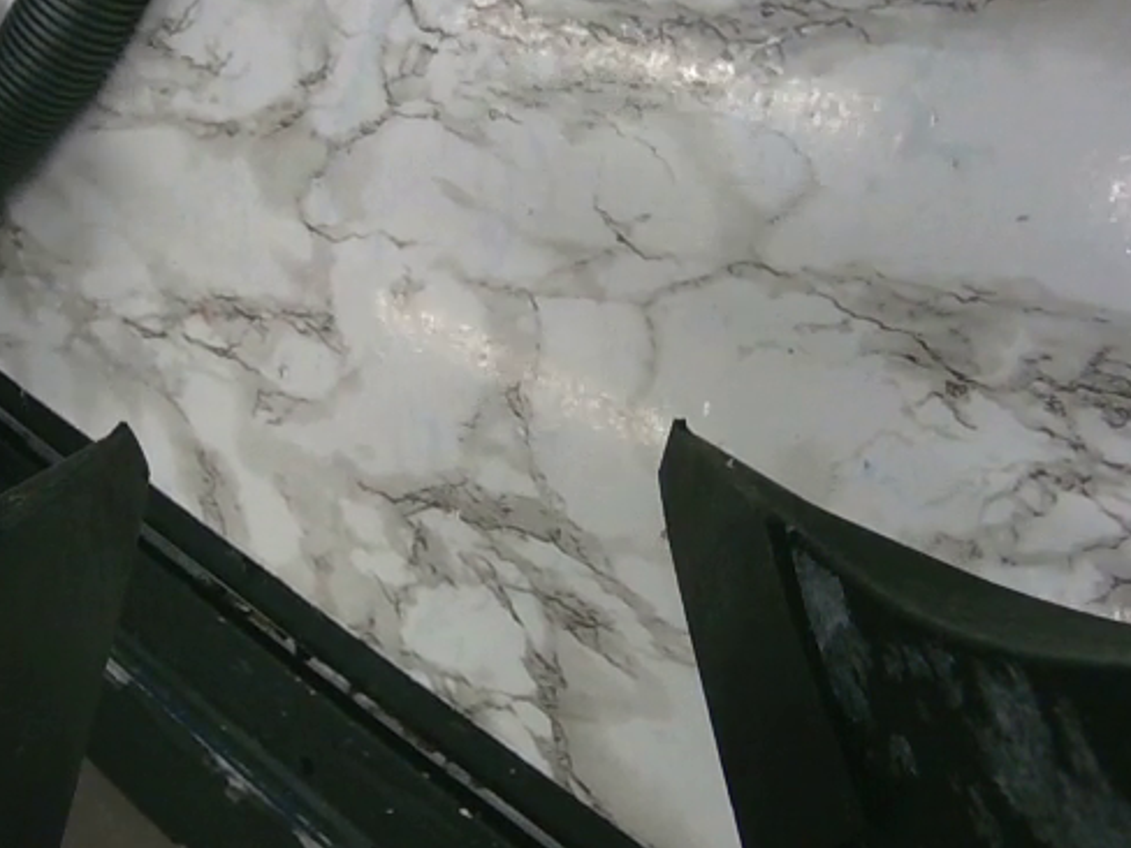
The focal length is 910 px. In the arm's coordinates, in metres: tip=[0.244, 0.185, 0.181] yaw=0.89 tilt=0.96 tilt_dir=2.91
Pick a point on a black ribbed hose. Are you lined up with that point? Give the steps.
Black ribbed hose: at (56, 45)
Where the gripper would land, going straight down: (695, 378)
Error right in the image ≈ -0.267 m
Error up in the image ≈ 0.140 m
Image right, in the arm's axes = (cos(yaw), sin(yaw)) = (cos(0.89), sin(0.89)) = (0.629, 0.777)
Image up, in the arm's axes = (-sin(yaw), cos(yaw)) = (-0.777, 0.629)
Move = error right × image right + error up × image up = -0.267 × (0.629, 0.777) + 0.140 × (-0.777, 0.629) = (-0.277, -0.119) m
Target = tip + move = (0.244, 0.185) + (-0.277, -0.119) = (-0.033, 0.066) m
Distance to move = √((-0.277)² + (-0.119)²) = 0.301 m
Lined up (within 0.02 m)? 0.301 ≥ 0.02, so no
